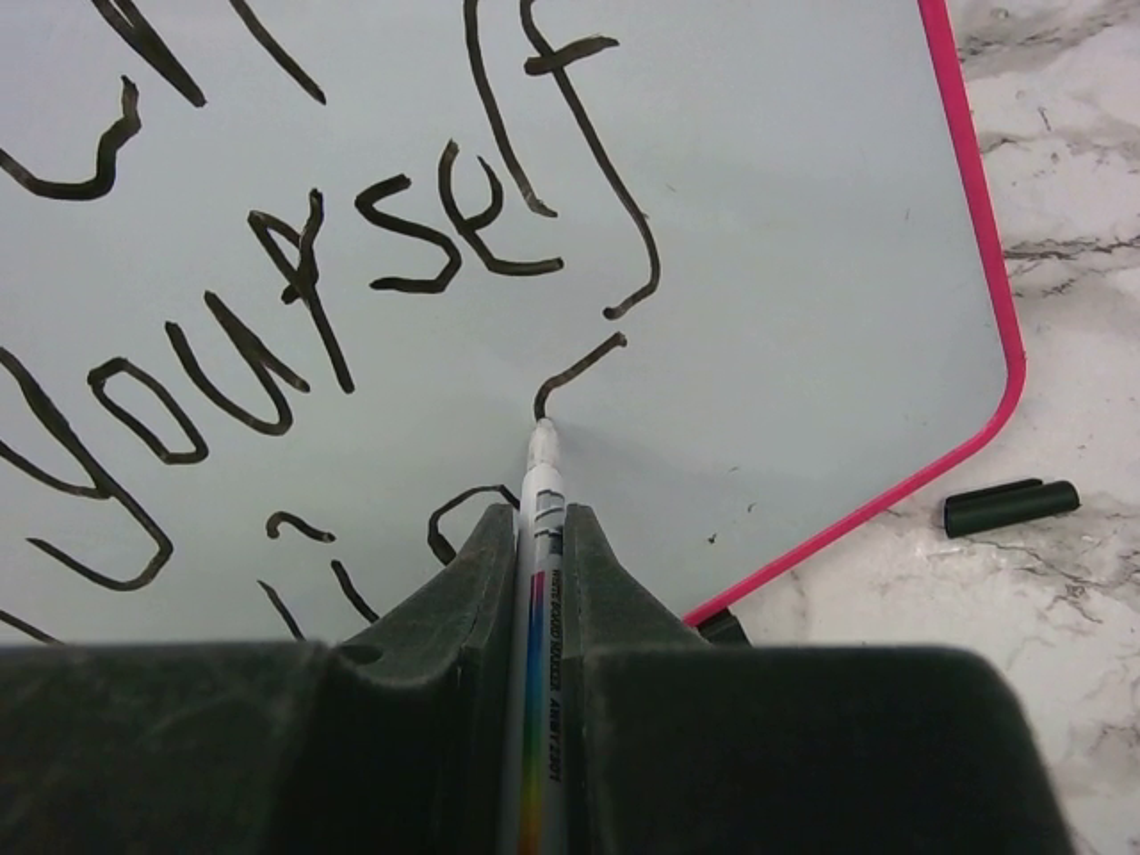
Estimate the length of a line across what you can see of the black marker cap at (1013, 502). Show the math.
Physical size ≈ 4.2 cm
Edge pixels: (943, 519), (1075, 489)
Size in the image = √((1075 - 943)² + (519 - 489)²) = 135 px
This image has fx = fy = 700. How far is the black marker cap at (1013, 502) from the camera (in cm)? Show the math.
Distance from the camera = focal length · physical size / size in the image = 700 · 4.2 / 135 = 21.8 cm
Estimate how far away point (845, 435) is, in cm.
21.8
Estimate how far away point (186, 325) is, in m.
0.156
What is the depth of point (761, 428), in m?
0.210
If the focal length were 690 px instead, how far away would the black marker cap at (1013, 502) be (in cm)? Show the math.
Distance from the camera = focal length · physical size / size in the image = 690 · 4.2 / 135 = 21.5 cm
